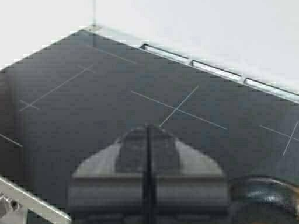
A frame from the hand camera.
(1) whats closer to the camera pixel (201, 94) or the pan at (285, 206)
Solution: the pan at (285, 206)
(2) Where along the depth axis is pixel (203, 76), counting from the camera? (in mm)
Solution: 904 millimetres
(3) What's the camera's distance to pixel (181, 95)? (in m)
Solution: 0.826 metres
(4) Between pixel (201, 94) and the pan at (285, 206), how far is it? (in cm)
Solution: 32.1 centimetres
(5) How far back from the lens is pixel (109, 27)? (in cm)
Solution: 104.6 centimetres
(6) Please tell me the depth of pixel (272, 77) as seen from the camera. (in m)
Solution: 0.910 metres
